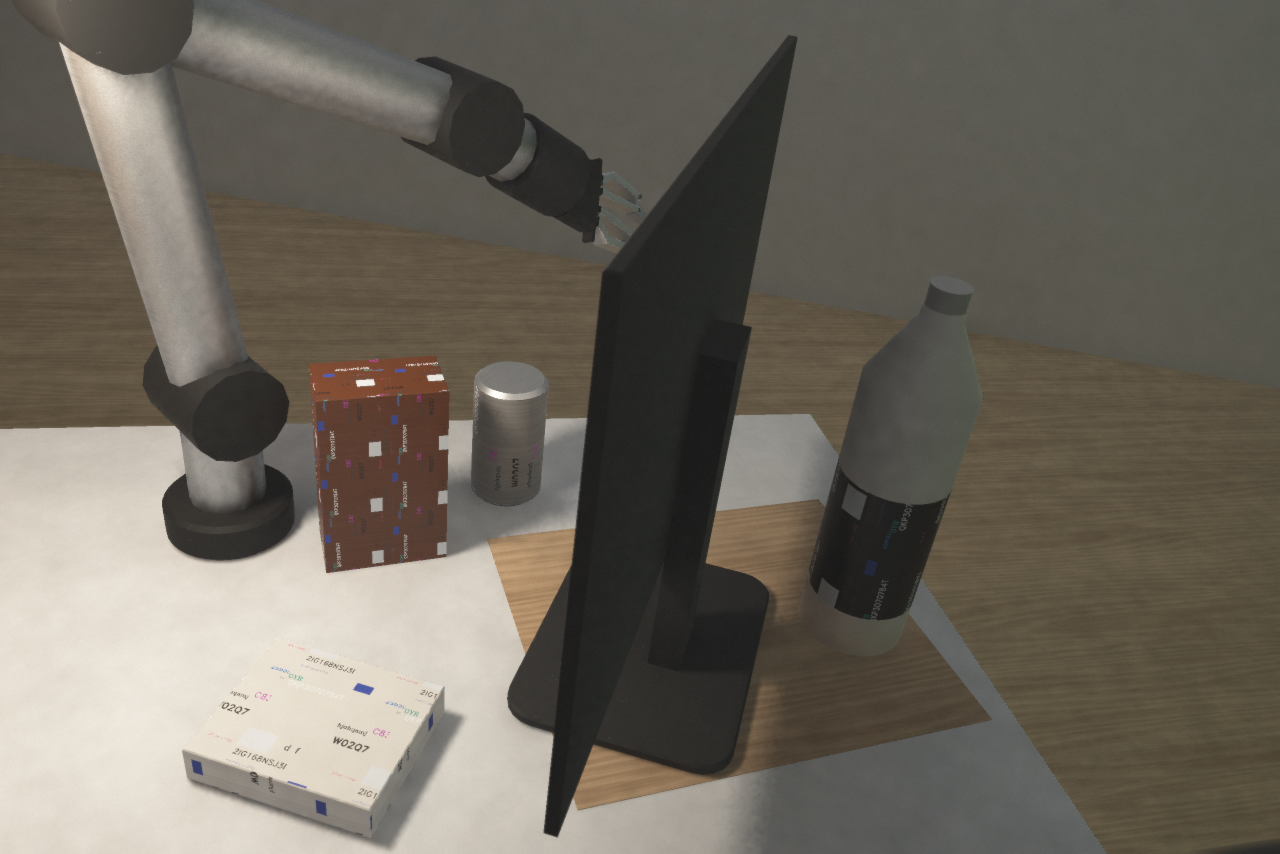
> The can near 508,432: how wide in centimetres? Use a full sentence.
From the image, the width of the can near 508,432 is estimated at 6 centimetres.
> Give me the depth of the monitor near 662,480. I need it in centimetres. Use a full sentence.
From where the picture was taken, the monitor near 662,480 is about 61 centimetres away.
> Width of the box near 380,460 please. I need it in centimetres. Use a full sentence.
The span of the box near 380,460 from edge to edge is 10 centimetres.
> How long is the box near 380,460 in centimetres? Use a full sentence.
The real-world length of the box near 380,460 comes to approximately 18 centimetres.
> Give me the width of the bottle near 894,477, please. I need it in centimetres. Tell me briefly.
The bottle near 894,477 is roughly 8 centimetres across.
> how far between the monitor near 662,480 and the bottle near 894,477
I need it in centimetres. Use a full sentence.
The distance of the monitor near 662,480 from the bottle near 894,477 is about 21 centimetres.
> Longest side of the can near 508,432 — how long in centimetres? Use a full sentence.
The estimate for the length of the can near 508,432 is 13 centimetres.
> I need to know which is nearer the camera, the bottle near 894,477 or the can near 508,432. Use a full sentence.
Comparing the bottle near 894,477 with the can near 508,432, the nearer to the camera is the bottle.
